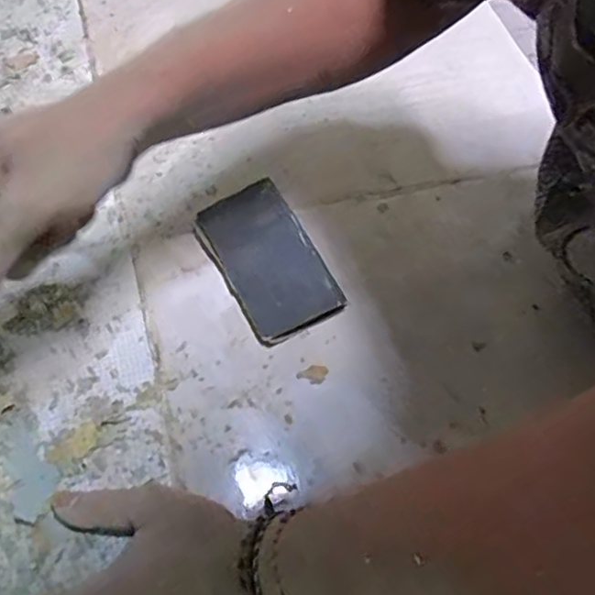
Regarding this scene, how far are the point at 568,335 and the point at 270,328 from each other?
20.9 cm

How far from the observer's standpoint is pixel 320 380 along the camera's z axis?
43.6 centimetres

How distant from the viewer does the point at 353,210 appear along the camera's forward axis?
0.504 metres

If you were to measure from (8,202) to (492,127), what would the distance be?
1.437ft

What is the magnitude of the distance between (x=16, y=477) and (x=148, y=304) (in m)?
0.137

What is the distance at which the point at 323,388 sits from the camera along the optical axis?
17.08 inches

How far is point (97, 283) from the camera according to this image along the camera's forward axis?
1.454 feet

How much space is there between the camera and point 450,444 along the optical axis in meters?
0.429

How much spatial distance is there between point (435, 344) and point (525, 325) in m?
0.068

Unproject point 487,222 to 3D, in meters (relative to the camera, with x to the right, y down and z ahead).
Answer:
(0.146, -0.061, 0.509)

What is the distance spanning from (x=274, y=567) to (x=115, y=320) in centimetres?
20.3

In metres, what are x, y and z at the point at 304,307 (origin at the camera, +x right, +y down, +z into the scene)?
(0.004, 0.006, 0.447)

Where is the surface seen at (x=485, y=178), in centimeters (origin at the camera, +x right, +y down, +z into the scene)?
(15.2, -10.0, 53.3)

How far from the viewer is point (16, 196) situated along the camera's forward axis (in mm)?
253

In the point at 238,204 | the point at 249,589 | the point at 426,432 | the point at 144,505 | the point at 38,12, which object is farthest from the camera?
the point at 38,12

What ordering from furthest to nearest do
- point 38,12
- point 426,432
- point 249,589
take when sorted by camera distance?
point 38,12 > point 426,432 > point 249,589

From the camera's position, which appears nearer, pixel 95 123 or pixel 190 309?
pixel 95 123

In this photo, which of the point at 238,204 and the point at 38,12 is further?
the point at 38,12

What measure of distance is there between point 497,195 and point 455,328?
0.123m

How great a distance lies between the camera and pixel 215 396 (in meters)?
0.421

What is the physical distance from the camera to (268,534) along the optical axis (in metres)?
0.318

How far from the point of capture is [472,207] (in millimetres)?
515

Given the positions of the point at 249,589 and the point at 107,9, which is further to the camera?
the point at 107,9
